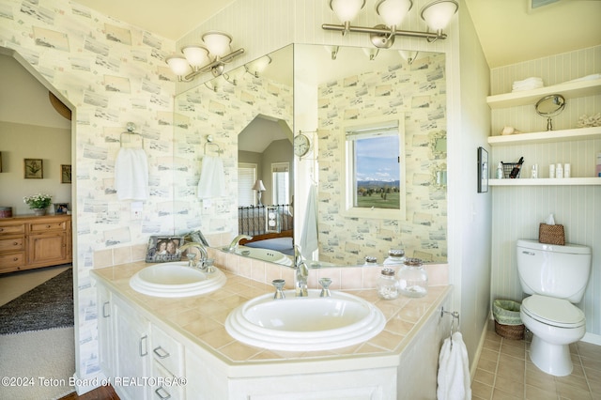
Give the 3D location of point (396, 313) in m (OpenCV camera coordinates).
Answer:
(0.42, 0.49, 1.26)

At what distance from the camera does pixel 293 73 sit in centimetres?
159

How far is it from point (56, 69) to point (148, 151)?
27.4 inches

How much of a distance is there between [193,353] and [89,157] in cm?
156

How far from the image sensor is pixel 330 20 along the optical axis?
5.22 feet

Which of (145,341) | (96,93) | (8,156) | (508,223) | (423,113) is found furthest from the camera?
(8,156)

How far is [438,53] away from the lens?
1639 mm

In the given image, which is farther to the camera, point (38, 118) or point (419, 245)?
point (38, 118)

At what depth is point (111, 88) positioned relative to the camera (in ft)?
6.57

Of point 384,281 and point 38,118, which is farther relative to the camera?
point 38,118

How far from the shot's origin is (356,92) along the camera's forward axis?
1.64 meters

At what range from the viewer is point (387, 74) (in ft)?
5.34

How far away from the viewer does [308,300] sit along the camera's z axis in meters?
1.32

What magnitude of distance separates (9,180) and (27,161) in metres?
0.41

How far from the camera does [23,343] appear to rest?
2566 mm

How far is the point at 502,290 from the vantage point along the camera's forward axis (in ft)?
9.60

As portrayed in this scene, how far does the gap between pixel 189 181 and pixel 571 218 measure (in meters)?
3.31

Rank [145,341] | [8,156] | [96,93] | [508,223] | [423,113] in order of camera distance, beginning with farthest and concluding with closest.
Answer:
1. [8,156]
2. [508,223]
3. [96,93]
4. [423,113]
5. [145,341]

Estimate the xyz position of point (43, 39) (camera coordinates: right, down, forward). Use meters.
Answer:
(-1.52, -0.95, 1.72)

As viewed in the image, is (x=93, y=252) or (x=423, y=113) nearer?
(x=423, y=113)

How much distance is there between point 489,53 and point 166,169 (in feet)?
9.71

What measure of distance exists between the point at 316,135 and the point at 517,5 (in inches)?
64.1

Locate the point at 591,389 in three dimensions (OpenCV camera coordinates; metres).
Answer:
(1.94, 1.26, 1.94)
